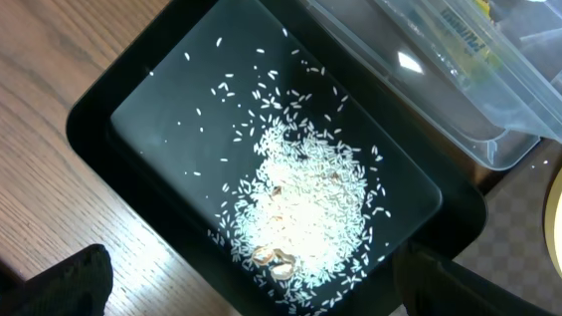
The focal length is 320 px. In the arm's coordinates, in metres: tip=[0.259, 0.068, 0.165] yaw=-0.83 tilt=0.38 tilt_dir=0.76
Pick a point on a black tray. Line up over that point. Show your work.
Black tray: at (91, 131)
Spot straight below the gripper: (251, 171)
Offset right in the picture: about -0.128 m
Offset up in the picture: about 0.034 m
Picture right, in the arm's axes = (cos(yaw), sin(yaw)) = (cos(-0.83), sin(-0.83)) = (0.675, -0.738)
Picture up, in the arm's axes = (-sin(yaw), cos(yaw)) = (0.738, 0.675)
Move = offset right * picture right + offset up * picture up = -0.128 * (0.675, -0.738) + 0.034 * (0.738, 0.675) = (-0.061, 0.117) m
Target = tip + move = (0.259, 0.068) + (-0.061, 0.117) = (0.198, 0.185) m
Distance to move = sqrt((-0.061)^2 + 0.117^2) = 0.132 m
Lined up to begin with (within 0.02 m)? 0.132 >= 0.02, so no
